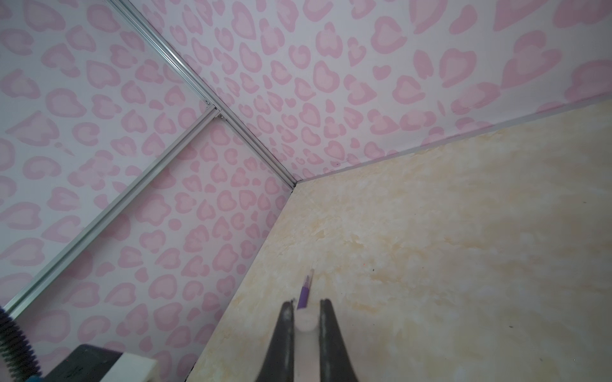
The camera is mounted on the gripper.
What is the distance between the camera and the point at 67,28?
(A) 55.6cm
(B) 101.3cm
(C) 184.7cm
(A)

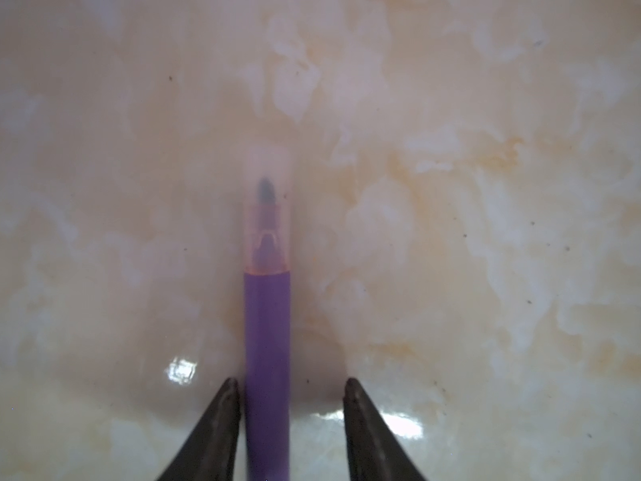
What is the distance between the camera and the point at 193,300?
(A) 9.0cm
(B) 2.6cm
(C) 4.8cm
(A)

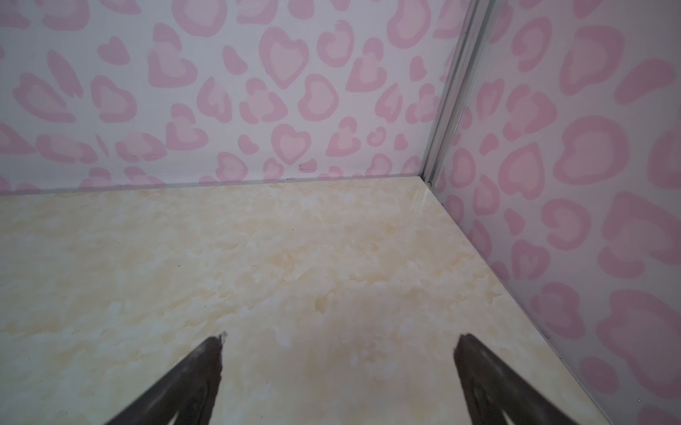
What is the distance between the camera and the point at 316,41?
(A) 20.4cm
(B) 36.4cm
(B)

